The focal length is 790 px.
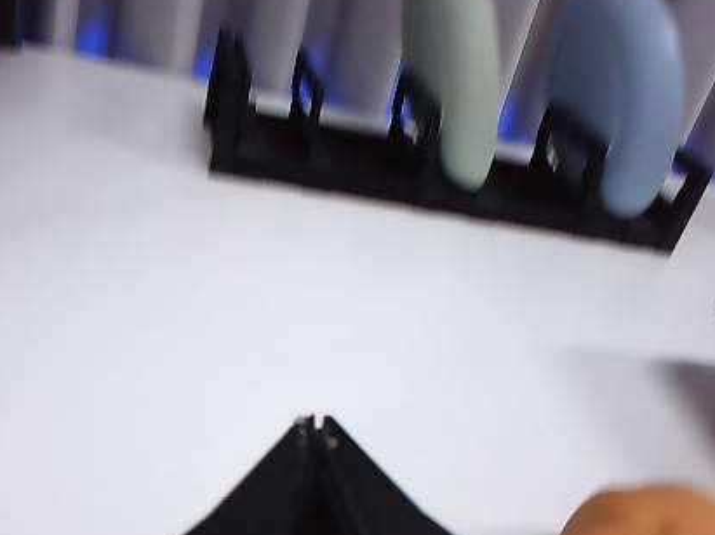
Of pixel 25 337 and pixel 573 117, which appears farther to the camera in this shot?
pixel 573 117

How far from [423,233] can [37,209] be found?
0.276 meters

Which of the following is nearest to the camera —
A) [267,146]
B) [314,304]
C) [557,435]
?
[557,435]

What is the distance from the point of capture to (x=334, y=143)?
2.168 ft

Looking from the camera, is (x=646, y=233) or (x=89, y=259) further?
(x=646, y=233)

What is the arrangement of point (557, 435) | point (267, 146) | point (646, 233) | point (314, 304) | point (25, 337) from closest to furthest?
point (25, 337)
point (557, 435)
point (314, 304)
point (267, 146)
point (646, 233)

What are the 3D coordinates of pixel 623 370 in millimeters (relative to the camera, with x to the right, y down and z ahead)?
(163, 64, 494)

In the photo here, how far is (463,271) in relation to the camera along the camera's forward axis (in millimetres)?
559

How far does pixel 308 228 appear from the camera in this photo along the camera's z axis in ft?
1.806

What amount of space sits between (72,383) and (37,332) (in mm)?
40

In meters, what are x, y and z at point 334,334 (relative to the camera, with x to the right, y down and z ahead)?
(-0.013, 0.038, 0.440)

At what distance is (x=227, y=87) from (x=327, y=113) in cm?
25.8

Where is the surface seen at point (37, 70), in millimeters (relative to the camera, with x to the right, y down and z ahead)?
(-278, -172, 679)

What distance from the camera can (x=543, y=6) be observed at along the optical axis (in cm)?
85.2

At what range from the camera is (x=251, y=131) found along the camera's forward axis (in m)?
0.629

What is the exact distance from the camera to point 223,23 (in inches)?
31.09

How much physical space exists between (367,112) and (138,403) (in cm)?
55.8

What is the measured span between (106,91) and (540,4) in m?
0.458

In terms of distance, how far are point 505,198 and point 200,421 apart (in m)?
0.389

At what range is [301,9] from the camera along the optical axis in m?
0.778

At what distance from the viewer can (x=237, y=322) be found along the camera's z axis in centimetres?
42.3

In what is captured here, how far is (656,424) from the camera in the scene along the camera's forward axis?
449mm

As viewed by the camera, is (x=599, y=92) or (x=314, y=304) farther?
(x=599, y=92)
